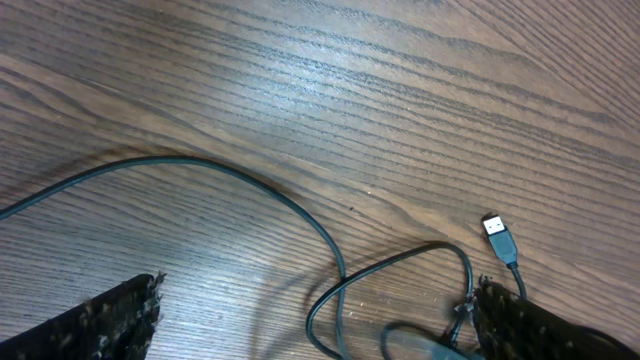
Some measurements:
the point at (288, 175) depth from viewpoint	195 millimeters
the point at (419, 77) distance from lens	200 millimeters
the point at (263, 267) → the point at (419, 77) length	154 millimeters
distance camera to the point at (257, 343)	225 millimeters
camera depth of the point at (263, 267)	208 millimeters
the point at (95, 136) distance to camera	161 millimeters
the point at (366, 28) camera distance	182 millimeters
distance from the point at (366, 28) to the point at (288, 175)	95 millimeters
